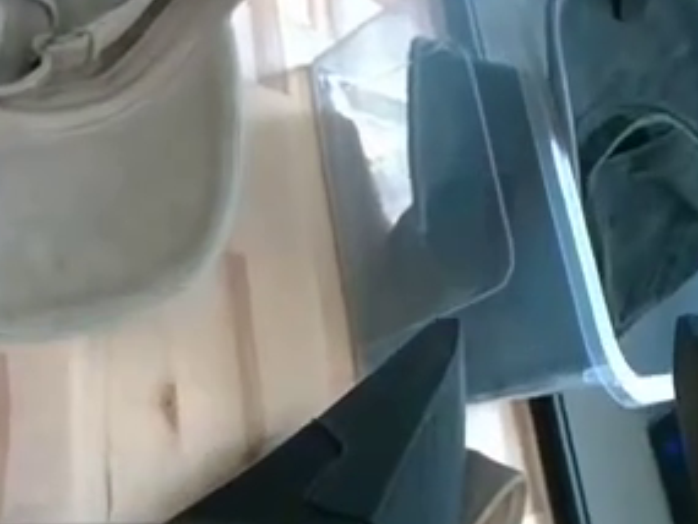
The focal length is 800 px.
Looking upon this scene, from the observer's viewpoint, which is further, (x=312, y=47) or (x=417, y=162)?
(x=312, y=47)

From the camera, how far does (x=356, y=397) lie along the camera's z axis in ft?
0.27

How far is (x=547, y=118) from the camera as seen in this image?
34.2cm

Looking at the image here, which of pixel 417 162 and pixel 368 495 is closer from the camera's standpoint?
pixel 368 495

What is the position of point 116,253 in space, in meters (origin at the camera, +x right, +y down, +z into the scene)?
(-0.085, -0.004, 0.324)

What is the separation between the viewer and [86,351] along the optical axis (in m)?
0.32

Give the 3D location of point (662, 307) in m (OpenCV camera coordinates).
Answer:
(0.191, 0.028, 0.466)

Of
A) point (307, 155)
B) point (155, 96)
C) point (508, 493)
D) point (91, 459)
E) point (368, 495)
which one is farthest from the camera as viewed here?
point (307, 155)

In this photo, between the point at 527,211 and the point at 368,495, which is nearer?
the point at 368,495

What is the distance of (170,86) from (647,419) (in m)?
2.57

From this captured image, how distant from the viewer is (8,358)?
30.1cm

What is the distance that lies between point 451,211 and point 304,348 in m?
0.10

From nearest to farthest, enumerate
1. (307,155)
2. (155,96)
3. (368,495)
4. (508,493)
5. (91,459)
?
1. (368,495)
2. (91,459)
3. (155,96)
4. (508,493)
5. (307,155)

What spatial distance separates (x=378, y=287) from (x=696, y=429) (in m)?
0.34

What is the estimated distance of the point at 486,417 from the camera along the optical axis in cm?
49.7

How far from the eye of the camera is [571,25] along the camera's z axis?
38.1 centimetres

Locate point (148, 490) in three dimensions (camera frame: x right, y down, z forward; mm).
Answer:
(-72, 85, 323)

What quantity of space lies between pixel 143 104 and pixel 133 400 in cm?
11.8

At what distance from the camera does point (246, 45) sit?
0.44 metres

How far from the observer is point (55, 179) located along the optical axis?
1.056ft

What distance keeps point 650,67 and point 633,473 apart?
7.477 ft

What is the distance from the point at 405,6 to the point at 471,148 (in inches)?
3.82

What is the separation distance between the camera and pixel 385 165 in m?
0.43
